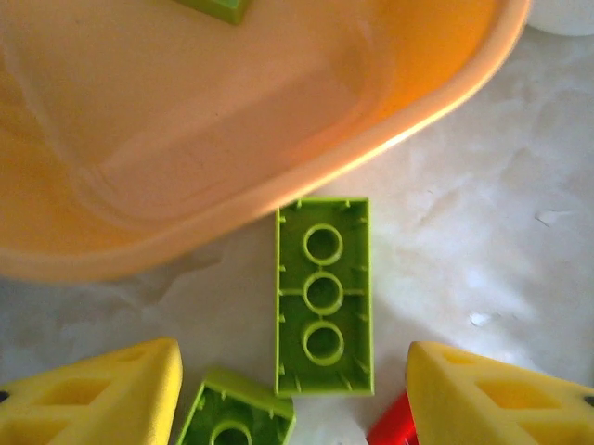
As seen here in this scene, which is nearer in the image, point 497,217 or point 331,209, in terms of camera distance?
point 331,209

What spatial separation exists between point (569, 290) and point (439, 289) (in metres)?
0.055

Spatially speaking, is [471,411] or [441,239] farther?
[441,239]

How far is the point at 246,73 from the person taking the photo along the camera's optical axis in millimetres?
144

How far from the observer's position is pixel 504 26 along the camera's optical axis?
84 mm

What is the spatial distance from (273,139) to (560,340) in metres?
0.139

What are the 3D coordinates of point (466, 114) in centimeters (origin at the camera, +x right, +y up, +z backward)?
(7.4, 4.7, -15.2)

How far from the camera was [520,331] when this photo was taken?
144 mm

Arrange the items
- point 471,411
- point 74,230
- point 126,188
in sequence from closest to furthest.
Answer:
1. point 471,411
2. point 74,230
3. point 126,188

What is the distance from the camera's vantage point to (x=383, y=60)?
146mm

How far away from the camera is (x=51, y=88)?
0.137 metres

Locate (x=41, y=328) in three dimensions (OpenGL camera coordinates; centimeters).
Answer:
(-9.2, -3.8, -13.2)

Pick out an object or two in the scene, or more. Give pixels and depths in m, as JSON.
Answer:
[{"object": "orange-yellow tray", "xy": [186, 112], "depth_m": 0.141}, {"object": "upturned lime brick", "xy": [323, 295], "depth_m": 0.122}]

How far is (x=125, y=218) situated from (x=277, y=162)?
0.061m

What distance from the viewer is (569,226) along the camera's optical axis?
0.491 ft

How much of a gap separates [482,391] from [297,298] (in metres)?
0.064

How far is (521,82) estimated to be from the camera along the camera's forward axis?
155mm

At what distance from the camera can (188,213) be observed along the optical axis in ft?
0.451
